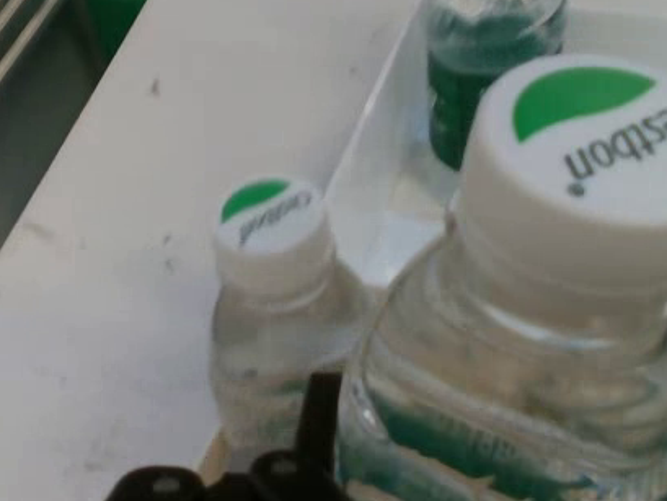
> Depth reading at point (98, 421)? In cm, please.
approx. 45 centimeters
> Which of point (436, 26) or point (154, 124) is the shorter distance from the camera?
point (436, 26)
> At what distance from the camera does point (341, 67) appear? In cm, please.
approx. 61 centimeters
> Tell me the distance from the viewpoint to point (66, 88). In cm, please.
approx. 100 centimeters
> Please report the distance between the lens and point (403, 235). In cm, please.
approx. 50 centimeters
